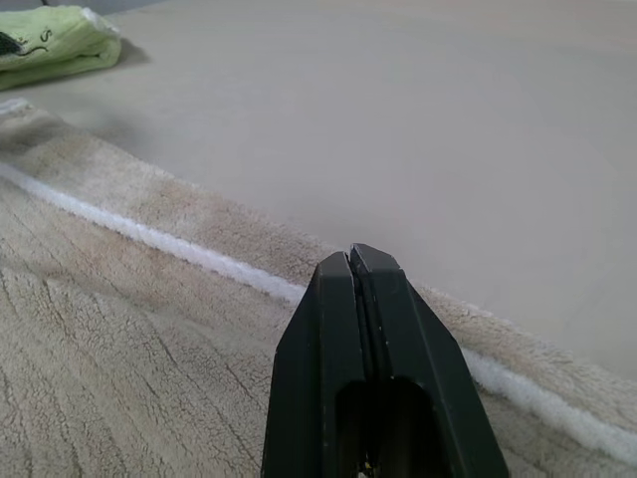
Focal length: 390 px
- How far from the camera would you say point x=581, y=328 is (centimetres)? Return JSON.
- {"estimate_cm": 12.7}
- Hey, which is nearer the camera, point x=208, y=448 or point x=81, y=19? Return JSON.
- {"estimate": "point x=208, y=448"}
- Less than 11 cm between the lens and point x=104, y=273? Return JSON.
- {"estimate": false}
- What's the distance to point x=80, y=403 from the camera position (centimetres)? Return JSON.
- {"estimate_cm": 11.8}
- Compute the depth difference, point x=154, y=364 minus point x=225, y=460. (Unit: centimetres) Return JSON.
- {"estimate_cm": 2.3}
